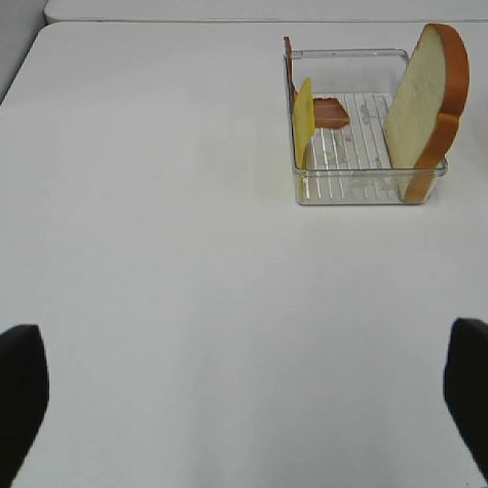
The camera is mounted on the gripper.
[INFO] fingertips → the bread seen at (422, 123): 37.0 cm
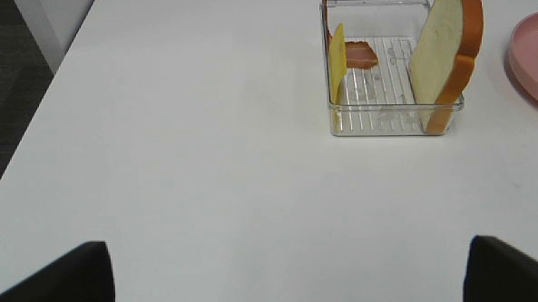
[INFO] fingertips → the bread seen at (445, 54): 36.9 cm
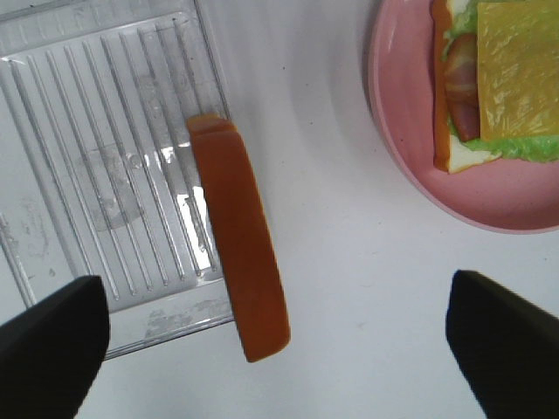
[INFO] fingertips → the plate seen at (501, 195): 23.8 cm
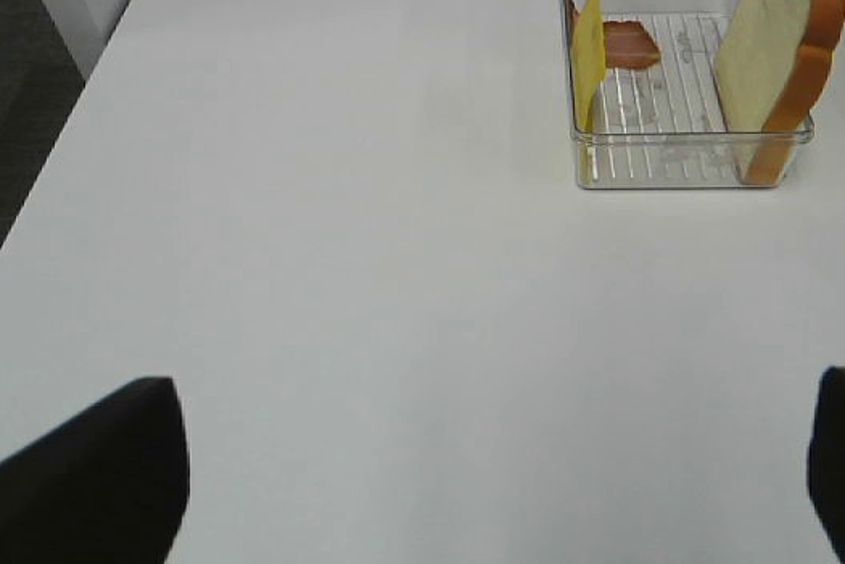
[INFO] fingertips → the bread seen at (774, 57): 37.1 cm
